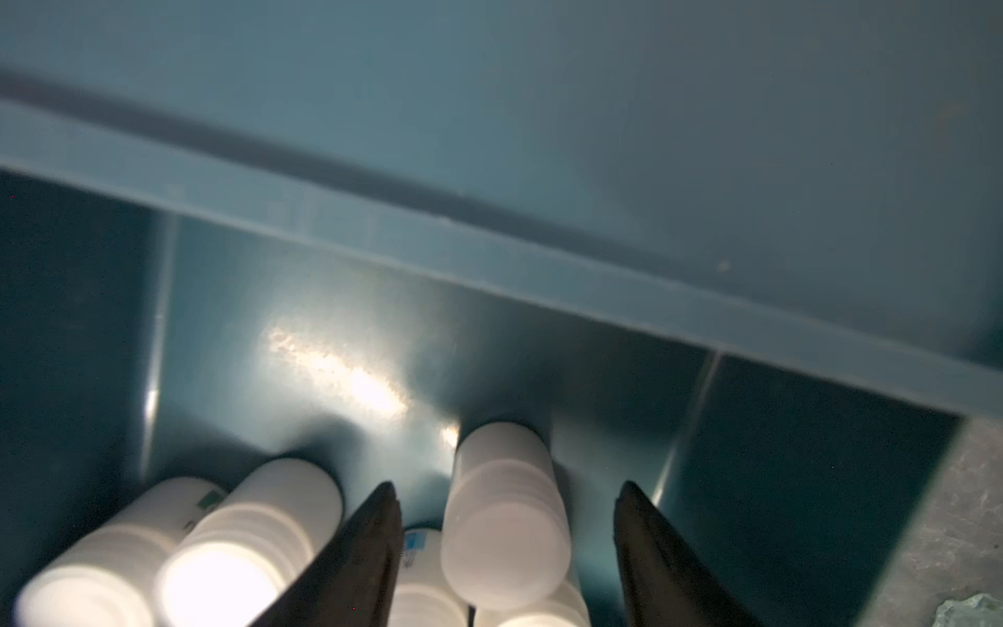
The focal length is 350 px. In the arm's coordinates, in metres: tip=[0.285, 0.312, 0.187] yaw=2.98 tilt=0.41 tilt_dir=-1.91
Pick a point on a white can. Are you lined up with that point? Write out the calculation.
White can: at (505, 531)
Going straight down, the gripper lands at: (504, 507)
Gap right in the picture ≈ 0.000 m
Gap up in the picture ≈ 0.000 m
Picture right, in the arm's axes = (cos(yaw), sin(yaw)) = (cos(2.98), sin(2.98)) = (-0.987, 0.161)
Picture up, in the arm's axes = (-sin(yaw), cos(yaw)) = (-0.161, -0.987)
Move = gap right * picture right + gap up * picture up = 0.000 * (-0.987, 0.161) + 0.000 * (-0.161, -0.987) = (0.000, 0.000) m
Goal = tip + move = (0.285, 0.312) + (0.000, 0.000) = (0.285, 0.312) m
Distance to move = sqrt(0.000^2 + 0.000^2) = 0.000 m
Lined up (within 0.02 m)? 0.000 < 0.02, so yes
